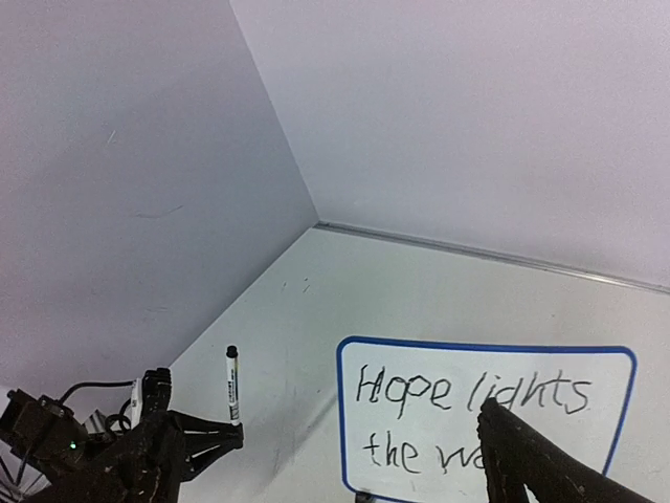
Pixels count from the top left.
> camera to the surface at [361, 350] distance pls
Use a full sentence.
The surface at [361, 350] is at a depth of 35.1 centimeters.
> camera to the surface at [414, 38] distance pls
Use a full sentence.
The surface at [414, 38] is at a depth of 49.8 centimeters.
> camera to the surface at [596, 201] distance pls
Use a full sentence.
The surface at [596, 201] is at a depth of 47.0 centimeters.
> camera to the surface at [276, 15] distance pls
Use a full sentence.
The surface at [276, 15] is at a depth of 61.6 centimeters.
